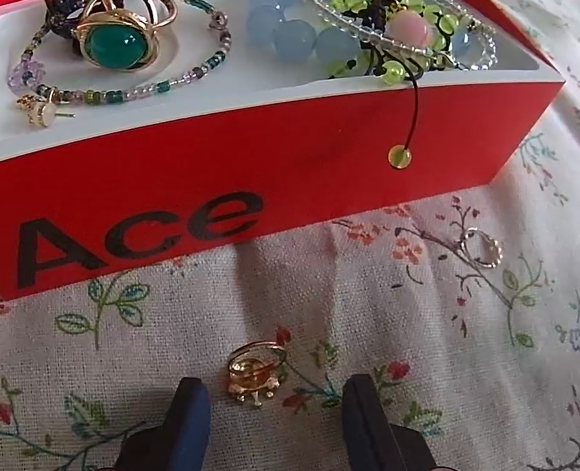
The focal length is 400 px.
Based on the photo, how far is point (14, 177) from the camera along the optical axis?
0.272 feet

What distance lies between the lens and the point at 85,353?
11.5cm

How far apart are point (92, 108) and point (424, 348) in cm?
11.0

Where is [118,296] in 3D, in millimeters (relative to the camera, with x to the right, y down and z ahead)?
(-48, 17, 127)

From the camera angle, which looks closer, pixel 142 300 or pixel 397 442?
pixel 397 442

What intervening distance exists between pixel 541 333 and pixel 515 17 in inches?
8.79

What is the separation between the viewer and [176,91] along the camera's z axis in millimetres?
110

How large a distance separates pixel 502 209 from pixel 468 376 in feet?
0.235

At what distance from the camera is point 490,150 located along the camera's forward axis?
15.2cm

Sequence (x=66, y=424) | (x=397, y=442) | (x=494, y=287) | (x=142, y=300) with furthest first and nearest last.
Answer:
(x=494, y=287)
(x=142, y=300)
(x=66, y=424)
(x=397, y=442)

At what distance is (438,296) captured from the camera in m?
0.142

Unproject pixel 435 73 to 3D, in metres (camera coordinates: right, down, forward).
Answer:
(0.037, -0.041, 0.112)

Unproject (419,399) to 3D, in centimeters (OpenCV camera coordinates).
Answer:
(3.6, 4.5, 12.2)

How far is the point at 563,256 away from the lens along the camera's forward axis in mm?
166

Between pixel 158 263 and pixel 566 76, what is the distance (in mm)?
258

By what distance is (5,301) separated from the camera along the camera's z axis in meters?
0.119

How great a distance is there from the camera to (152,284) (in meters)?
0.131

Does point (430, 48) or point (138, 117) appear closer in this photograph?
point (138, 117)

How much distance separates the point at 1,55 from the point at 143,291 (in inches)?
3.21

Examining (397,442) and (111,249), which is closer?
(397,442)

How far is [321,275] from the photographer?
5.51 inches

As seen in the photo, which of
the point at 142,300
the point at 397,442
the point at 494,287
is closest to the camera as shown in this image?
the point at 397,442

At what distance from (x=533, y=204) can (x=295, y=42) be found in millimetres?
117
